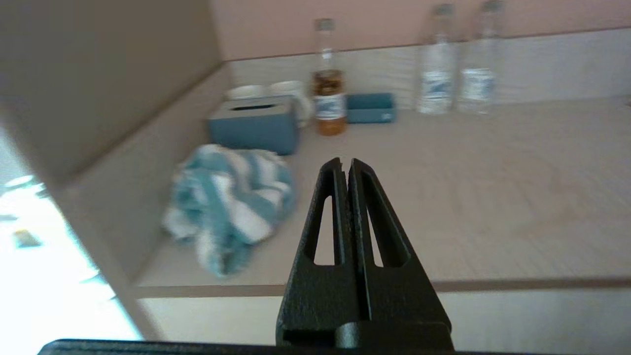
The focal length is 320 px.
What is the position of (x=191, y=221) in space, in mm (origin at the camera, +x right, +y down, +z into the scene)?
(-172, 54, 440)

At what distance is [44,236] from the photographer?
0.315m

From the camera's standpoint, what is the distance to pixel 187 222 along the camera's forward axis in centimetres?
43.9

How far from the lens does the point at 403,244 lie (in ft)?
0.293

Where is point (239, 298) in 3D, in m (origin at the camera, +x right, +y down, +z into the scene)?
(-0.088, 0.133, 0.366)

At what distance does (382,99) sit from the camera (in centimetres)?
75.2

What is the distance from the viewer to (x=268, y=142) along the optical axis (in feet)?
2.023

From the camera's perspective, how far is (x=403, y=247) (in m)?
0.089

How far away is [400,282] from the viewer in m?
0.078

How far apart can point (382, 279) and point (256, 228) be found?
0.336 meters

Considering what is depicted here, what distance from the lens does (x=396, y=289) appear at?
76mm

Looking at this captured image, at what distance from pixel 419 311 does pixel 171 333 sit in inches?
17.18

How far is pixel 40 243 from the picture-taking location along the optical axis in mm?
321

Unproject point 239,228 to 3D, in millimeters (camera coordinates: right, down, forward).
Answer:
(-94, 57, 394)
